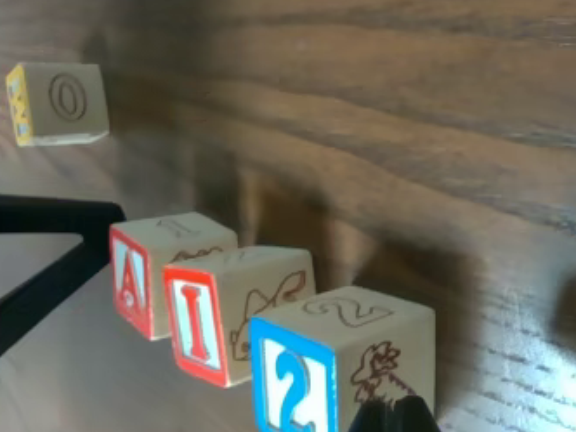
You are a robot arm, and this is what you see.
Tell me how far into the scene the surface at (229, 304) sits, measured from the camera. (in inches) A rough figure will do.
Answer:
6 inches.
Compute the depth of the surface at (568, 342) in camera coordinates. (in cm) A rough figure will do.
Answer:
10 centimeters.
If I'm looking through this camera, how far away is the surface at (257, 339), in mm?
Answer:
126 millimeters.
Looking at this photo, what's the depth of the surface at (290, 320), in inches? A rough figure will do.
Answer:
5 inches.
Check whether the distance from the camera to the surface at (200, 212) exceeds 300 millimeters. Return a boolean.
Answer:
False
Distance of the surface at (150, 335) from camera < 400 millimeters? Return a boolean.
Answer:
True
